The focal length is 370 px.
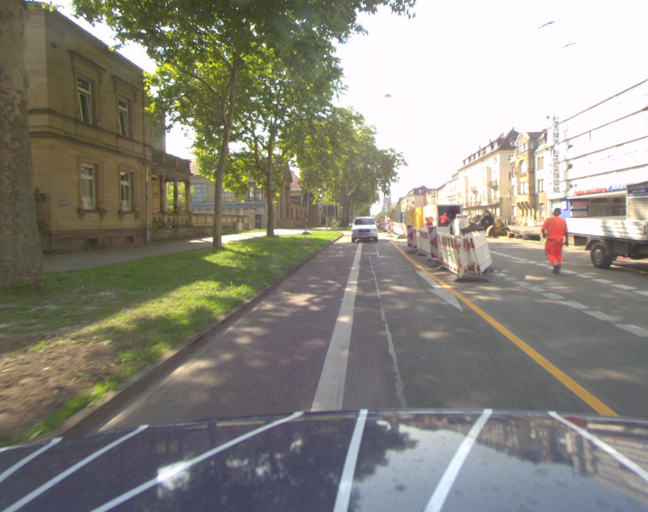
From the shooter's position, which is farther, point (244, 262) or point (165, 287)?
point (244, 262)

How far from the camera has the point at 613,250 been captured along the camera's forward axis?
8.33 metres

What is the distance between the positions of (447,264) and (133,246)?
16.9 m

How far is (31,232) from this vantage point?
7691 mm

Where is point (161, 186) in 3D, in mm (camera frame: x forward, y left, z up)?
(23461, 9738, 4320)

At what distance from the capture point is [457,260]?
8500 millimetres

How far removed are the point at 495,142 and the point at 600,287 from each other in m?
76.7

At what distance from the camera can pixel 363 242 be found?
26046 millimetres

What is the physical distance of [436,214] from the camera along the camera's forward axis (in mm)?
29991

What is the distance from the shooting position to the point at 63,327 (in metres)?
5.94

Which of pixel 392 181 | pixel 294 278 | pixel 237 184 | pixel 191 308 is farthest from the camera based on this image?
pixel 392 181

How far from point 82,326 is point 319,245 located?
52.1ft

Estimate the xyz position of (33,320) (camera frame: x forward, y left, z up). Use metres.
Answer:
(6.37, 4.45, -0.96)

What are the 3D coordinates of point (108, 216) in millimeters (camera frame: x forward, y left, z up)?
(18592, 10064, 1971)

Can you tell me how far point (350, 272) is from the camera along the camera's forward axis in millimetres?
11874

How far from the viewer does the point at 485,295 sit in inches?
293

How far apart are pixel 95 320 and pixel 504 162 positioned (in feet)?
258

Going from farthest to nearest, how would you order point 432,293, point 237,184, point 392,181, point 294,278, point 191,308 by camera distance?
1. point 392,181
2. point 237,184
3. point 294,278
4. point 432,293
5. point 191,308

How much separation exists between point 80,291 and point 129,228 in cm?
1312

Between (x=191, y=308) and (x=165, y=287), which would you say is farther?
(x=165, y=287)

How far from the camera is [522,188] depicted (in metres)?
58.8

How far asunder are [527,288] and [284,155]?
22.9 metres

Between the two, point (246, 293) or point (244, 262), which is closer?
point (246, 293)
